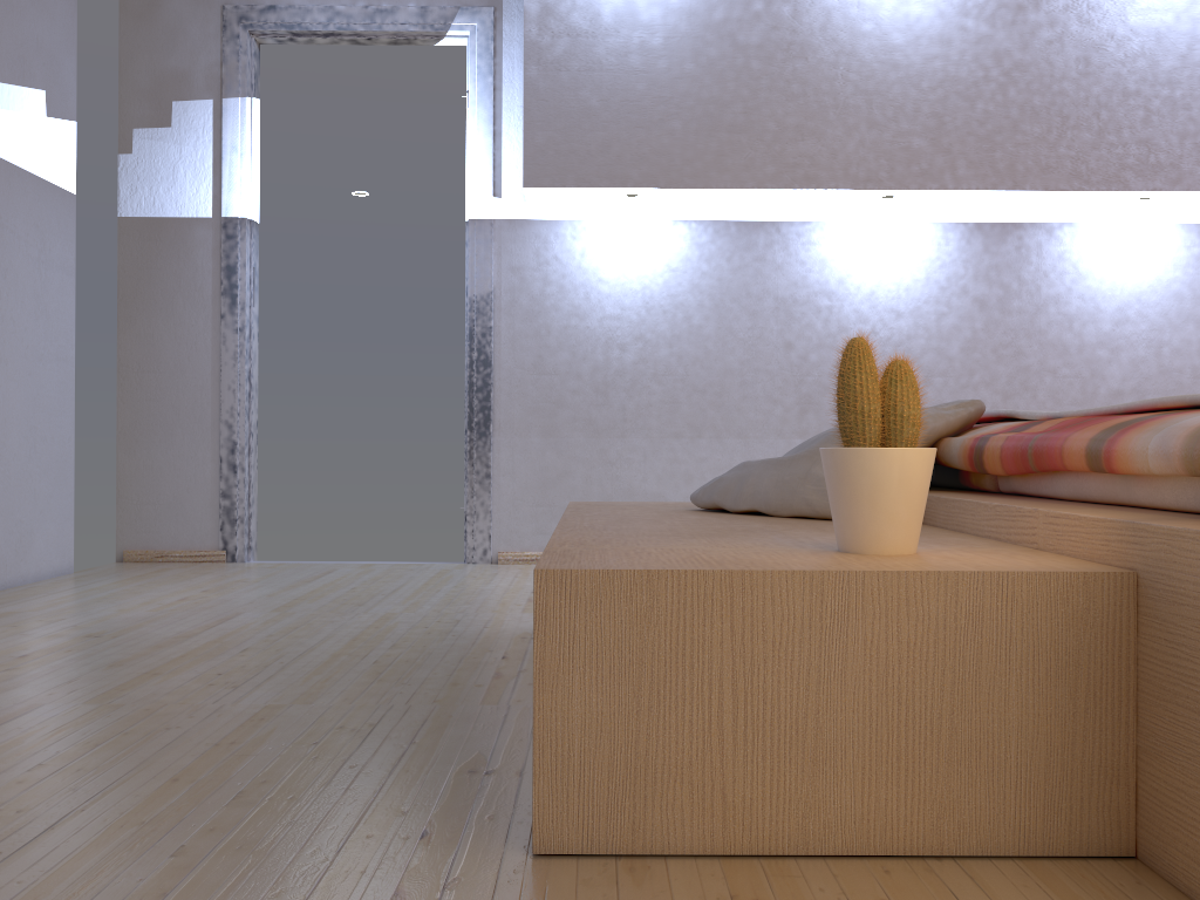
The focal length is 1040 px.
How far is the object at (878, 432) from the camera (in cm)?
131.9
